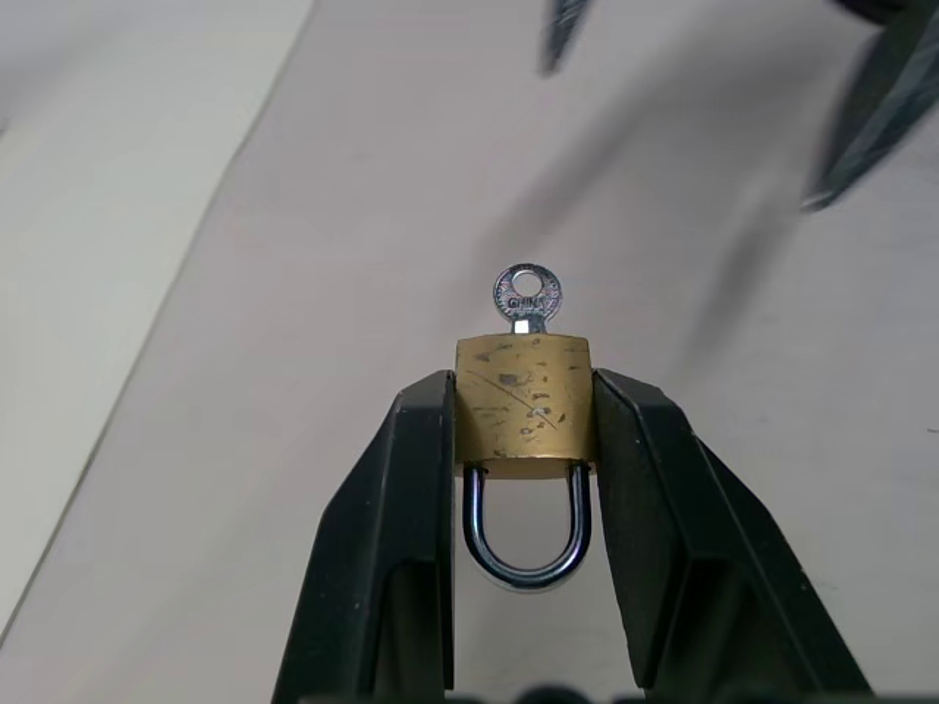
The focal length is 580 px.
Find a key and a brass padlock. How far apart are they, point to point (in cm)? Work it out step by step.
Key: at (523, 297), depth ≈ 10.6 cm
Brass padlock: at (525, 409), depth ≈ 8.9 cm
Offset in the image plane ≈ 1.9 cm
Depth offset = 10.6 − 8.9 = 1.7 cm
Straight-line distance = √(offset in the image plane² + depth offset²) = √(1.9² + 1.7²) = 2.5 cm
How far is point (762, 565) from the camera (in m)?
0.060
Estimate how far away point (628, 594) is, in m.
0.075
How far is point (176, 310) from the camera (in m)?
0.236
